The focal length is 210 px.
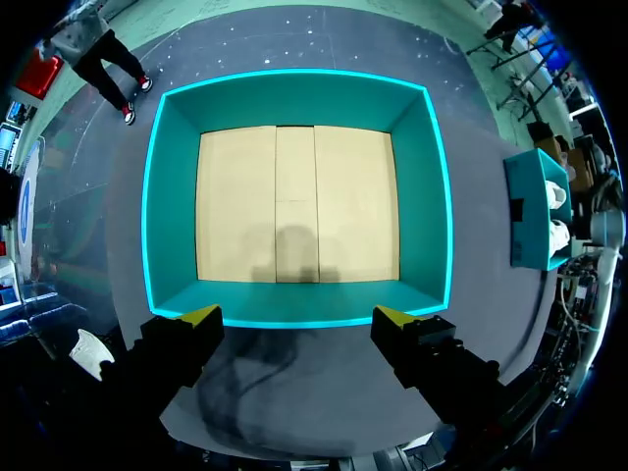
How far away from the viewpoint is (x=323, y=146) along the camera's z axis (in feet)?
1.084

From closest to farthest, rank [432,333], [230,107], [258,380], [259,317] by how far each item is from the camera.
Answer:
[432,333] → [259,317] → [230,107] → [258,380]

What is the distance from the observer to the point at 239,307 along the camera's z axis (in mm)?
227

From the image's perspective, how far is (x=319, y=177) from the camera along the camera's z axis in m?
0.332

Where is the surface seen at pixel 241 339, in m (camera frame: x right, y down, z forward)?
(-0.119, 0.193, 0.337)

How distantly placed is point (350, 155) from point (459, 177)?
0.256 metres

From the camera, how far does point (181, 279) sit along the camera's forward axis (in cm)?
26.9

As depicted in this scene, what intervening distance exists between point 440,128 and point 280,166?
359 millimetres

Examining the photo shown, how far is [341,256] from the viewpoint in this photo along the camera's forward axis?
1.096 feet

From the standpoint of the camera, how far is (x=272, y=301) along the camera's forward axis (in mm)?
250

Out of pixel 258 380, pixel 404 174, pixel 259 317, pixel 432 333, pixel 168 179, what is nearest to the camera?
pixel 432 333

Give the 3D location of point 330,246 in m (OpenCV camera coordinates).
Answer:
(0.038, 0.020, 0.334)

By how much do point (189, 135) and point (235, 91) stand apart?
119 mm

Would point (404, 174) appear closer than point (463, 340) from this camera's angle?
Yes

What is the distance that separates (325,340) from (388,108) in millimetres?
405

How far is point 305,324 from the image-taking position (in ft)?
0.648

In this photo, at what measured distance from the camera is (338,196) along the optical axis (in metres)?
0.334

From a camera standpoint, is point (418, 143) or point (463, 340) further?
point (463, 340)

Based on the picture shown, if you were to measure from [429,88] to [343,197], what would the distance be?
1.223 feet

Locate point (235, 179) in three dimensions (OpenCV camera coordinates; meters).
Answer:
(-0.118, -0.093, 0.326)

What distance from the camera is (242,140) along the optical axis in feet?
1.064

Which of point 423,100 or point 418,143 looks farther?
point 418,143

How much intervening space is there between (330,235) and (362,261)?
2.74 inches
